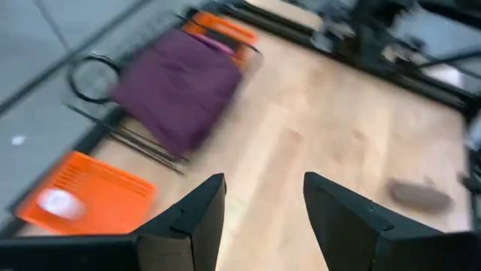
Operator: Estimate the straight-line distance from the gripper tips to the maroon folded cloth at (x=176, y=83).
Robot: 0.386 m
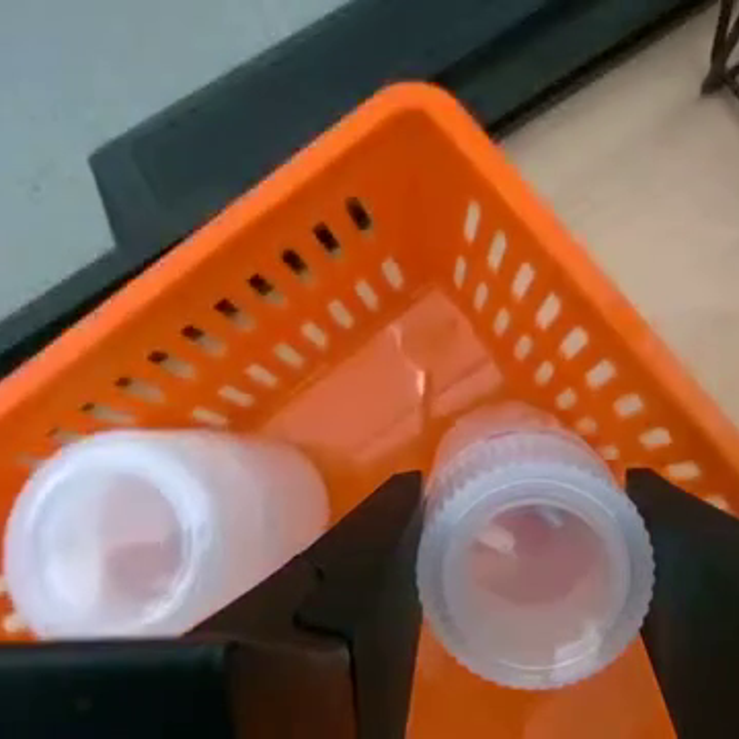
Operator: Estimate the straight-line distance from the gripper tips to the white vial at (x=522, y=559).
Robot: 0.020 m
